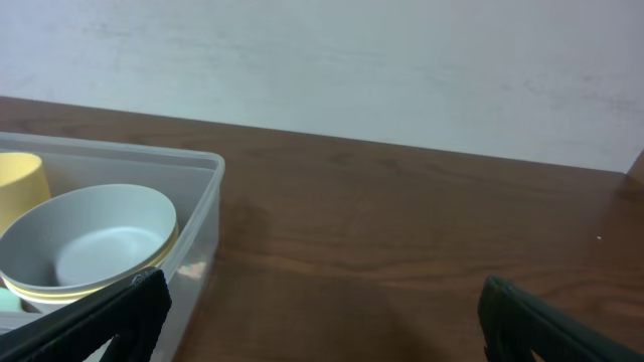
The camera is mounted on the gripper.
Question: teleop check: sideways distance from claw to the yellow cup at (25,194)? (Unit: centimeters)
Answer: Left by 24 centimetres.

Question: if the hand moves 7 centimetres straight ahead, does it still fall short of the yellow cup at (25,194)
Return a boolean.
Answer: True

